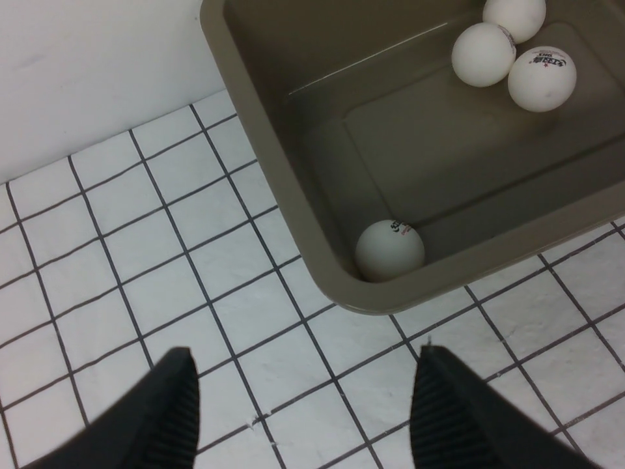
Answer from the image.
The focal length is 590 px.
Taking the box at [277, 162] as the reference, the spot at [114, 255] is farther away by 8.6 centimeters.
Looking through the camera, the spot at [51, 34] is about 32.9 centimeters away.
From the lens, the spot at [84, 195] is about 41.0 centimeters away.
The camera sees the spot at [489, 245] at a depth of 27.1 centimeters.
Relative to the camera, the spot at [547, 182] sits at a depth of 37.9 centimeters.
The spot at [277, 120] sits 35.7 centimeters from the camera.
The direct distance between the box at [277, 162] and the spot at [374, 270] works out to 9.3 centimeters.
